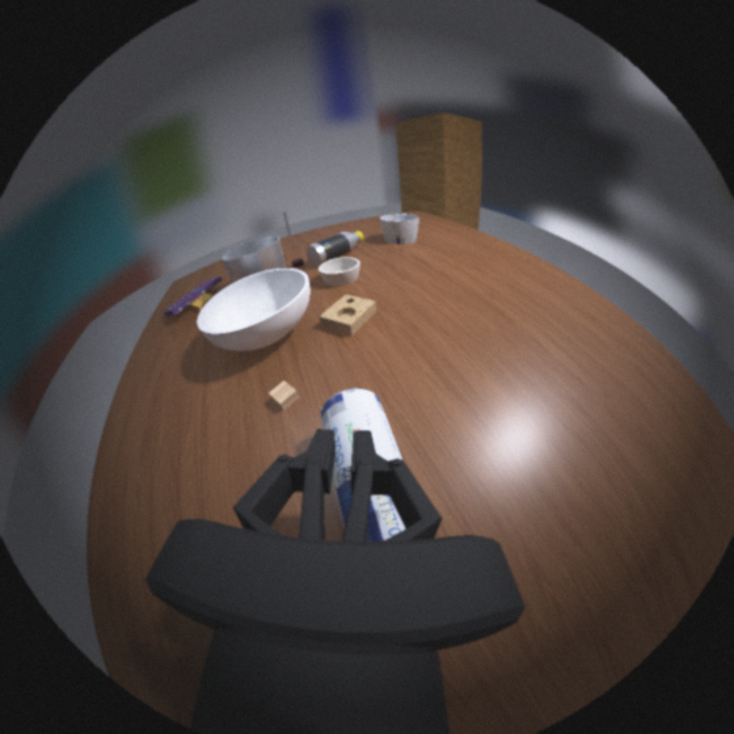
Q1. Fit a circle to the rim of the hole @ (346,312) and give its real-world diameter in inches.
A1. 1

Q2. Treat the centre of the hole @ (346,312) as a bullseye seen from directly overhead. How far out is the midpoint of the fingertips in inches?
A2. 9

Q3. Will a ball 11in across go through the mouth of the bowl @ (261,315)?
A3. no

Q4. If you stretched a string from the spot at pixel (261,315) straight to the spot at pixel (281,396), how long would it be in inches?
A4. 8

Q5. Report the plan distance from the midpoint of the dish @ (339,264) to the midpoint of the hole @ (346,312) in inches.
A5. 6

